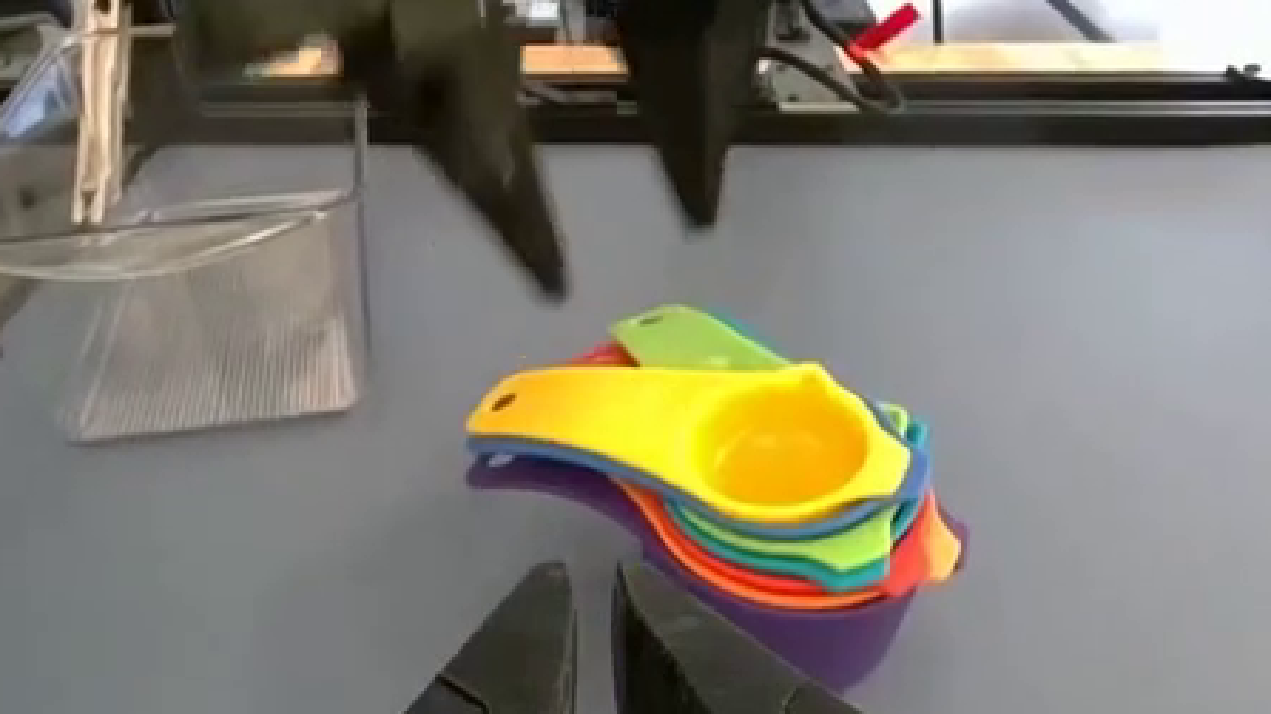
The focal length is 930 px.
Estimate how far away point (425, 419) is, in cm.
38.9
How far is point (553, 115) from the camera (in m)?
0.590
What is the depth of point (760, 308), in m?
0.439
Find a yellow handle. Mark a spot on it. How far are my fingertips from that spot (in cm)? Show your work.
Where the fingertips would meet: pixel (609, 621), depth ≈ 10.9 cm
Yellow handle: pixel (763, 445), depth ≈ 26.6 cm
Ahead = object depth - fingertip depth = 26.6 - 10.9 = 15.7 cm
Right of the fingertips ≈ 6.0 cm
Down from the fingertips ≈ -2.4 cm
Total distance = √(ahead² + right² + down²) = √(15.7² + 6.0² + (-2.4)²) = 17.0 cm
